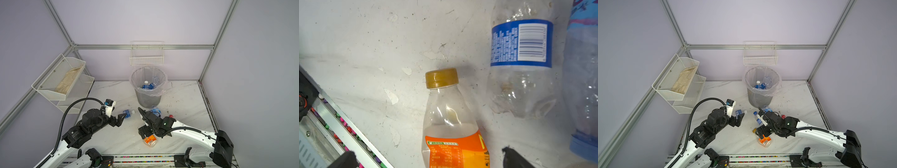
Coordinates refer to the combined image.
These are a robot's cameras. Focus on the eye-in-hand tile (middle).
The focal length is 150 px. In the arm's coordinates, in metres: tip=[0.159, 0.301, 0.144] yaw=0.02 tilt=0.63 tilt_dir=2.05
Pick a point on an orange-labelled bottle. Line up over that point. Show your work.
Orange-labelled bottle: pixel (455, 151)
Going straight down, the gripper lands at: (453, 115)
Offset right in the image ≈ 0.005 m
Offset up in the image ≈ -0.035 m
Image right, in the arm's axes = (cos(yaw), sin(yaw)) = (cos(0.02), sin(0.02)) = (1.000, 0.020)
Image up, in the arm's axes = (-sin(yaw), cos(yaw)) = (-0.020, 1.000)
Move = offset right · image right + offset up · image up = 0.005 · (1.000, 0.020) + (-0.035) · (-0.020, 1.000) = (0.006, -0.035) m
Target = tip + move = (0.159, 0.301) + (0.006, -0.035) = (0.165, 0.266) m
Distance to move = √(0.006² + (-0.035)²) = 0.036 m
Already lined up (within 0.02 m)? 0.036 ≥ 0.02, so no
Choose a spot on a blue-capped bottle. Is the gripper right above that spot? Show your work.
Blue-capped bottle: pixel (522, 40)
Going straight down, the gripper lands at: (453, 115)
Offset right in the image ≈ 0.074 m
Offset up in the image ≈ 0.080 m
Image right, in the arm's axes = (cos(yaw), sin(yaw)) = (cos(0.02), sin(0.02)) = (1.000, 0.020)
Image up, in the arm's axes = (-sin(yaw), cos(yaw)) = (-0.020, 1.000)
Move = offset right · image right + offset up · image up = 0.074 · (1.000, 0.020) + 0.080 · (-0.020, 1.000) = (0.072, 0.081) m
Target = tip + move = (0.159, 0.301) + (0.072, 0.081) = (0.231, 0.382) m
Distance to move = √(0.072² + 0.081²) = 0.108 m
Lined up (within 0.02 m)? 0.108 ≥ 0.02, so no
